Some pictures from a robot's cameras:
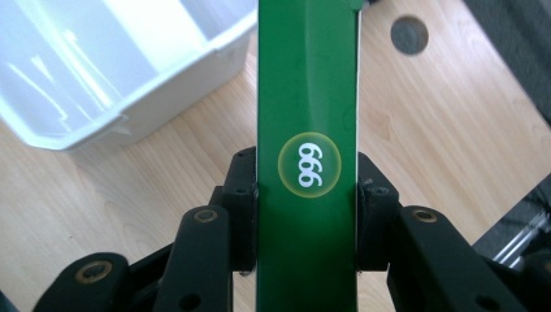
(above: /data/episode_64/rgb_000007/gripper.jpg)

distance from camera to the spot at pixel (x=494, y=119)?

Around 13.9 inches

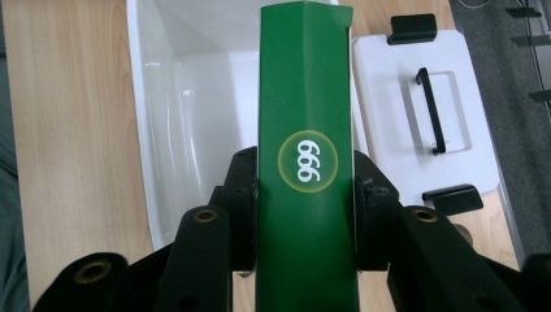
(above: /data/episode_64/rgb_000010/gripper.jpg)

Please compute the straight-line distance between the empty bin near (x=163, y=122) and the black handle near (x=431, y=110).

Around 12.3 inches

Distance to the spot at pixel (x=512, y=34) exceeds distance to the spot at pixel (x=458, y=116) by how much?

Around 36.5 inches

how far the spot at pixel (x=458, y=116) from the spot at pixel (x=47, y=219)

Around 20.1 inches

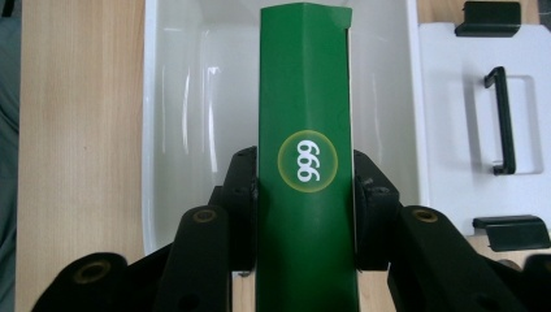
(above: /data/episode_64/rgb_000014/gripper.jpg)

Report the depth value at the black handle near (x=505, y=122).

Around 10.2 inches

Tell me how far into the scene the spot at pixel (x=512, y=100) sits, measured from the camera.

Around 11.9 inches

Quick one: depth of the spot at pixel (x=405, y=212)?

Around 3.0 inches

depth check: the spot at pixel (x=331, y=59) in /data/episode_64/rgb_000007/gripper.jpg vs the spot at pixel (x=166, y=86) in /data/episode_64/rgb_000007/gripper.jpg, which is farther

The spot at pixel (x=166, y=86) in /data/episode_64/rgb_000007/gripper.jpg

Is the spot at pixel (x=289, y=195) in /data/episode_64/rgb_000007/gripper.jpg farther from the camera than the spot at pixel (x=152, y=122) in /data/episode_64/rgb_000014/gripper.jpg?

No

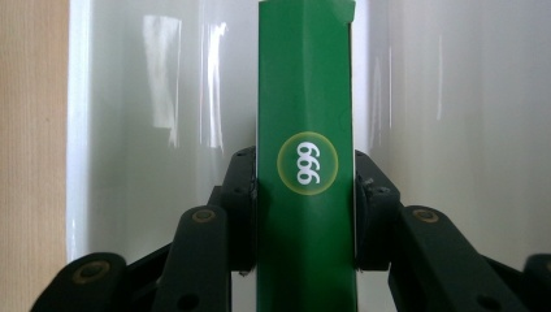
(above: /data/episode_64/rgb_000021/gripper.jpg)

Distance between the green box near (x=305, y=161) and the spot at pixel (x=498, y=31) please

Around 9.8 inches

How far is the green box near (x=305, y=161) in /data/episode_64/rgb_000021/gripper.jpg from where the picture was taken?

Around 3.2 inches

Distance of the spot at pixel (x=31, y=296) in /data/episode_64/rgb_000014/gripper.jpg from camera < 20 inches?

Yes

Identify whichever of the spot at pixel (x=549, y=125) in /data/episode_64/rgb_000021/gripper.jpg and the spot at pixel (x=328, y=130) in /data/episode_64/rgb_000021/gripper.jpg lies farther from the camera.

The spot at pixel (x=549, y=125) in /data/episode_64/rgb_000021/gripper.jpg

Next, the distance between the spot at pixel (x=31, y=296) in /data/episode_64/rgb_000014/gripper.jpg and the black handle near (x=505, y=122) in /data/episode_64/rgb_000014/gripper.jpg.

Around 18.8 inches

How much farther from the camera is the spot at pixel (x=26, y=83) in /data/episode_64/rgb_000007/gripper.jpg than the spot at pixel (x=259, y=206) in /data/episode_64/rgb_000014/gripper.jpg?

7.4 inches

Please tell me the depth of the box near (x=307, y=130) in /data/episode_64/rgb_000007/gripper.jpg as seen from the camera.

Around 3.3 inches

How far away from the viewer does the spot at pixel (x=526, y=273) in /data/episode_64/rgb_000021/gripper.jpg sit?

Around 2.4 inches

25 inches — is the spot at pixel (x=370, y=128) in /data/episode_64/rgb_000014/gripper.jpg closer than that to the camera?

Yes

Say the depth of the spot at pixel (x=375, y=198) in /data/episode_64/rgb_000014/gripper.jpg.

Around 3.0 inches

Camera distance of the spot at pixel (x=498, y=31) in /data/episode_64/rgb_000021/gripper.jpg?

Around 8.9 inches

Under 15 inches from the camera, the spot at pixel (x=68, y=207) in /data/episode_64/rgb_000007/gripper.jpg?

Yes

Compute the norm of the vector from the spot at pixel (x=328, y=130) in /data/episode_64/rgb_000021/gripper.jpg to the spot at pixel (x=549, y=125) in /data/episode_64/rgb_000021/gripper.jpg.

Around 9.7 inches

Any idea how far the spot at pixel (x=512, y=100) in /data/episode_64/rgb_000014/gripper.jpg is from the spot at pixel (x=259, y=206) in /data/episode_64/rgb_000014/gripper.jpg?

Around 13.8 inches

